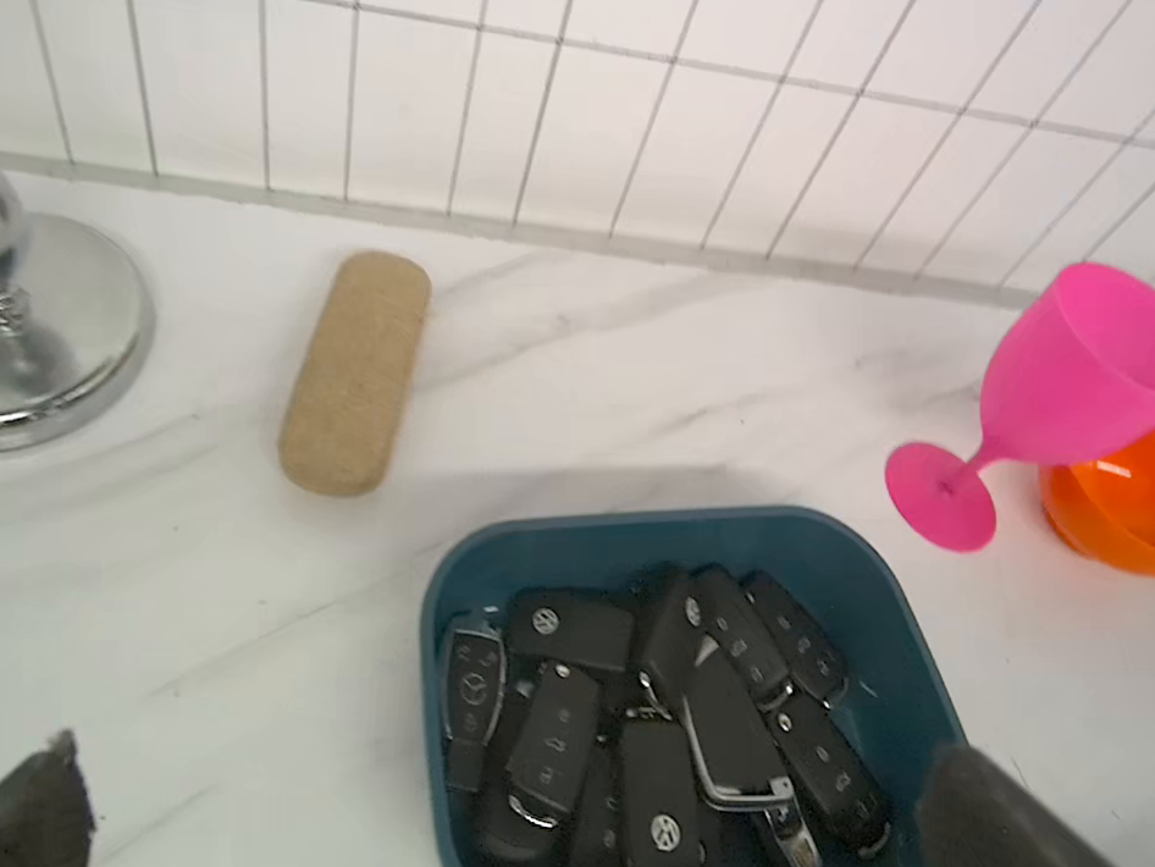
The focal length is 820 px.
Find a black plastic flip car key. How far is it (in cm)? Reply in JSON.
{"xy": [570, 629], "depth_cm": 39.7}
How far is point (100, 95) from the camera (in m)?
0.545
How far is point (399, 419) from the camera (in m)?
0.465
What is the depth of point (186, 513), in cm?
42.0
